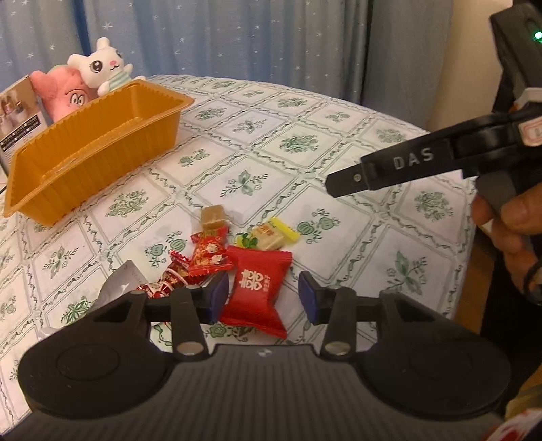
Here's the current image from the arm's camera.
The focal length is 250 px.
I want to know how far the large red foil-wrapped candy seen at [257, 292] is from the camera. About 14.1 centimeters.
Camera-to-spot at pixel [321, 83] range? About 107.5 centimeters.
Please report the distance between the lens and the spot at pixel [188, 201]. About 24.5 centimeters.
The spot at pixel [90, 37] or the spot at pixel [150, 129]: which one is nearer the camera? The spot at pixel [150, 129].
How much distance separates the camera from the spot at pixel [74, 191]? About 23.2 centimeters.
